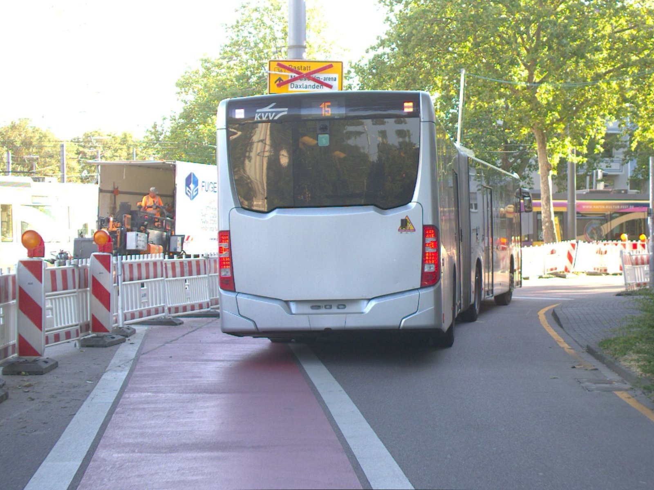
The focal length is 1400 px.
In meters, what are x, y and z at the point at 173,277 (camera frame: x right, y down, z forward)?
(-2.40, 0.51, 21.91)

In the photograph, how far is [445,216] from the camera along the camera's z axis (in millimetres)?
14833

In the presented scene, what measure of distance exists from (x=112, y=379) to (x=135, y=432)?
378cm

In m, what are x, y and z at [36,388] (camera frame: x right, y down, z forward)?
(-2.73, 1.34, 13.20)

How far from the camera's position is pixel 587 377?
1473cm

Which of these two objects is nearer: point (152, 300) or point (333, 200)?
point (333, 200)

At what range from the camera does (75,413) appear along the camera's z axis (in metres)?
11.6

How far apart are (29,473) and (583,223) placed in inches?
1966

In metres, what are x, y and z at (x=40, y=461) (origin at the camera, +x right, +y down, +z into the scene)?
(-1.89, 1.42, 9.26)

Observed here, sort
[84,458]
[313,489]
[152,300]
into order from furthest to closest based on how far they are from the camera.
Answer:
1. [152,300]
2. [84,458]
3. [313,489]

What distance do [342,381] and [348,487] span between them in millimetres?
5681

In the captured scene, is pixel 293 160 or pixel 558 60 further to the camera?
pixel 558 60

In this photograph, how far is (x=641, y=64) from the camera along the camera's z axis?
46661mm

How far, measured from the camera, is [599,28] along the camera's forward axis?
1771 inches

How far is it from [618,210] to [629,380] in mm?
46207

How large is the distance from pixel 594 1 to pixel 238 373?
34.4 m

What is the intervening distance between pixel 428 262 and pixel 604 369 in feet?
8.18

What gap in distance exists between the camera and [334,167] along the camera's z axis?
15073mm

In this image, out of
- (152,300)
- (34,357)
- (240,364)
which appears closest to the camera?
(34,357)

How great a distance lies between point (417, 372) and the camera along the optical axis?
15.2 meters

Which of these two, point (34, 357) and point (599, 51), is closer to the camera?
point (34, 357)

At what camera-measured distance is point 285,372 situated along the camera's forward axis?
15026mm

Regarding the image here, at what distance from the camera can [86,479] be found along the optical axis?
862cm
